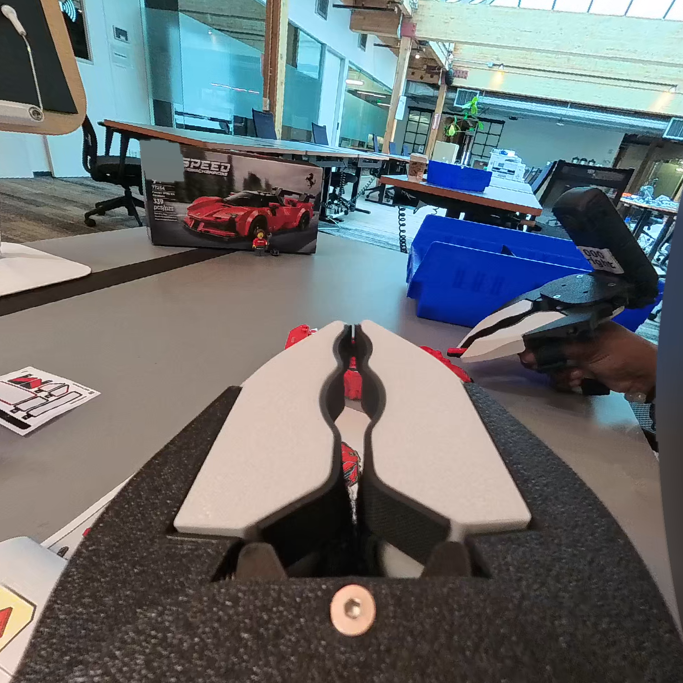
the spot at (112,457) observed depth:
225mm
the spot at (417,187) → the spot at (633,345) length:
1615mm
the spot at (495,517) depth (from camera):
63mm
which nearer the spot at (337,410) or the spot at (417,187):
the spot at (337,410)
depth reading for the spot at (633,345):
320mm
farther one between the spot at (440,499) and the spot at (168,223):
the spot at (168,223)
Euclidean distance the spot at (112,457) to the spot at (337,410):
188mm
